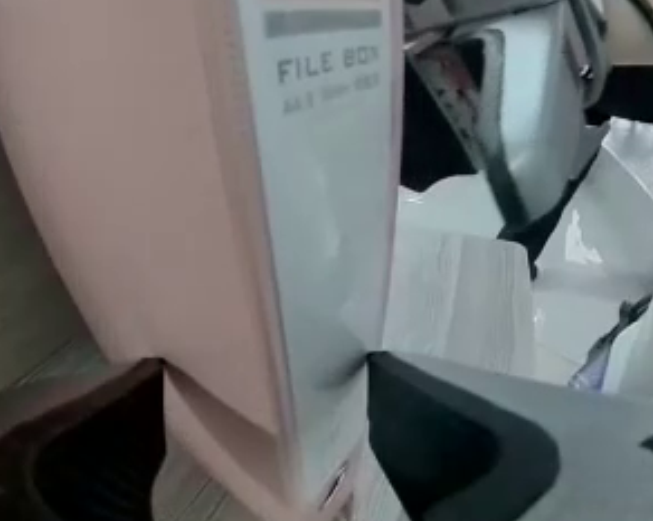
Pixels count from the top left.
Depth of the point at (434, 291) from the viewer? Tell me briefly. It's roughly 396 mm from the lens.
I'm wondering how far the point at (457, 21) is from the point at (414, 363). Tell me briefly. Around 146 mm, point to point.
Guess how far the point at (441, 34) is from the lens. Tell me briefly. Depth: 141 mm.
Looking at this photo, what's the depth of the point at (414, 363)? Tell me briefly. Its depth is about 85 mm.
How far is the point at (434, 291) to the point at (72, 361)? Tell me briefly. Roughly 411 mm.
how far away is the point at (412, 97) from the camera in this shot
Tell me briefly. 163 mm.
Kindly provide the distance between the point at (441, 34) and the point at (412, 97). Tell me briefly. 35 mm
